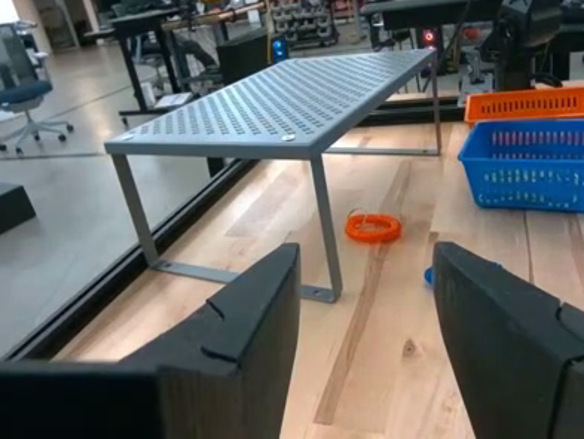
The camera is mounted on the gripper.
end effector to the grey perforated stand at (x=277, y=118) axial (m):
0.305
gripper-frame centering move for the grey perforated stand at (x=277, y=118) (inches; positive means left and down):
(+2.1, +1.5)
